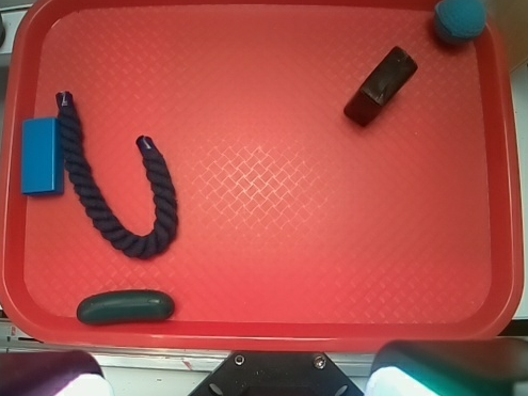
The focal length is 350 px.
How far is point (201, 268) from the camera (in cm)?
27.7
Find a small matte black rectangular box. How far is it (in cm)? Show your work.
Position in the image: (382, 85)
Edge pixels: (352, 118), (407, 55)
Size in pixels = sqrt((407 - 352)^2 + (118 - 55)^2) = 84 px
Actual size ≈ 5.8 cm
Distance from the camera = focal length * actual size / size in pixels = 350 * 5.8 / 84 = 24.2 cm
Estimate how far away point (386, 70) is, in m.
0.24
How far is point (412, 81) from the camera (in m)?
0.28
